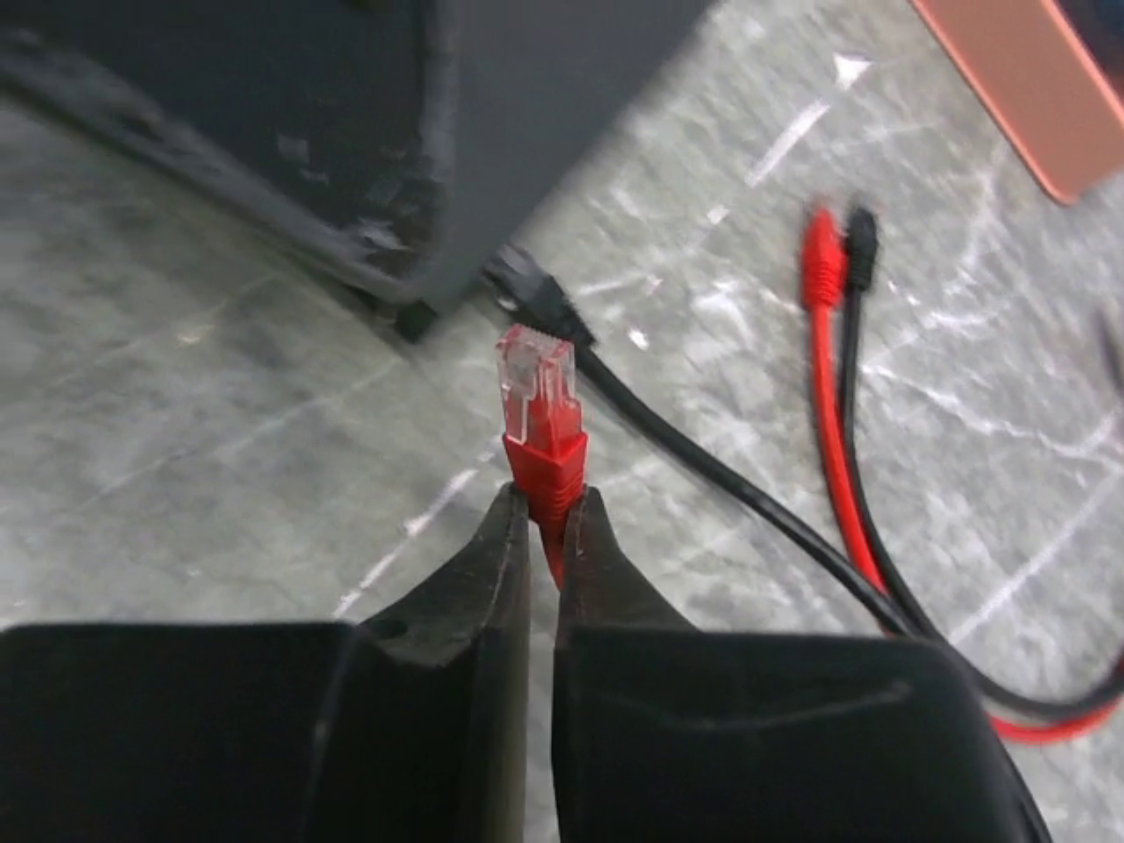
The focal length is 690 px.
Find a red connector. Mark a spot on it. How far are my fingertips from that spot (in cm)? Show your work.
Where the fingertips would meet: pixel (550, 504), depth ~ 14.9 cm
Red connector: pixel (545, 439), depth ~ 12.0 cm
Forward = object depth - fingertip depth = 12.0 - 14.9 = -2.9 cm
Right of the fingertips ~ 0.0 cm
Down from the fingertips ~ -1.5 cm
Distance = sqrt(forward**2 + right**2 + down**2) = sqrt((-2.9)**2 + 0.0**2 + (-1.5)**2) = 3.3 cm
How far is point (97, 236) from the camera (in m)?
0.14
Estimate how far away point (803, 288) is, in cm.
23.8
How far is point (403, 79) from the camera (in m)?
0.07
